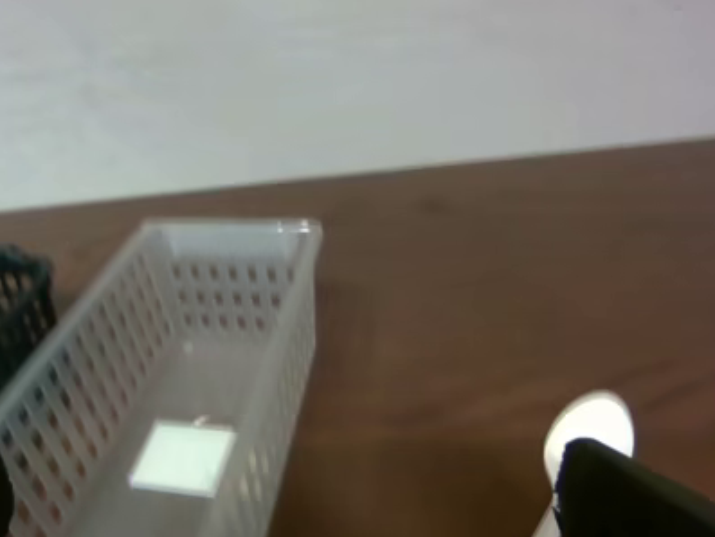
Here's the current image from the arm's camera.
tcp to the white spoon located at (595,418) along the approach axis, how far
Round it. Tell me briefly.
Around 18 cm forward.
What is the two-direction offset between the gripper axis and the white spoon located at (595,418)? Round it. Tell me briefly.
Move the gripper 17 cm right and 13 cm down.
